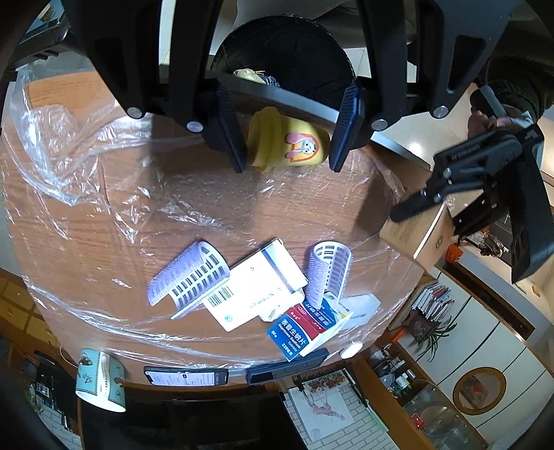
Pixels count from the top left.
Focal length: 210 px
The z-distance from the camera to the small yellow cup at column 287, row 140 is 10 centimeters.
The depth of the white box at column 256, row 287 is 18 centimeters.
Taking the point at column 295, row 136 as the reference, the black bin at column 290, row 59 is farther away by 24 centimeters.
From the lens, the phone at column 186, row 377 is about 24 centimeters away.
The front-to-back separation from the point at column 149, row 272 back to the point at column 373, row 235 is 9 centimeters.
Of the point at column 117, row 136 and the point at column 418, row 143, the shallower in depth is the point at column 117, row 136.
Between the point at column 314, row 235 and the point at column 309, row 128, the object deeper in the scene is the point at column 314, row 235.
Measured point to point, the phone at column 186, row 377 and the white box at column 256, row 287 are 24 centimeters apart.
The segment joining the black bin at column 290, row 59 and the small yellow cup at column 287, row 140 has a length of 37 centimeters.
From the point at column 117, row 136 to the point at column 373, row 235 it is 29 centimeters.
